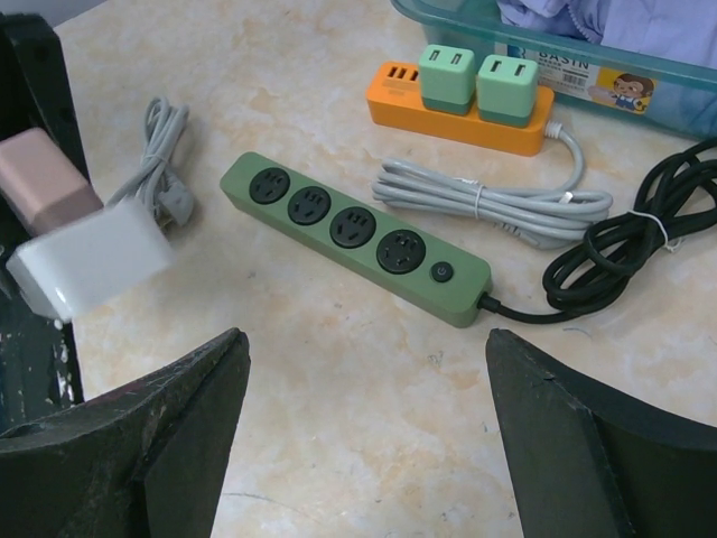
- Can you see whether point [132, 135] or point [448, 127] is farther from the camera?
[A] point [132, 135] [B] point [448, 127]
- A
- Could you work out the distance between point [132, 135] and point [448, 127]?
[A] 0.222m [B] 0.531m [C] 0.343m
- C
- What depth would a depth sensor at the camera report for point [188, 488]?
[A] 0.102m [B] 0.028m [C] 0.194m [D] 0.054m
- A
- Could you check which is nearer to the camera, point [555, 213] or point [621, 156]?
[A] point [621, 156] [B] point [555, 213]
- B
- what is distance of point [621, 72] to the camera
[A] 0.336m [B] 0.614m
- A
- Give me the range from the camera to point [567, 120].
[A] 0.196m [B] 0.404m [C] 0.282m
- B
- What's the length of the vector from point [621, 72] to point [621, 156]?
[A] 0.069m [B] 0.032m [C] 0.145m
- A
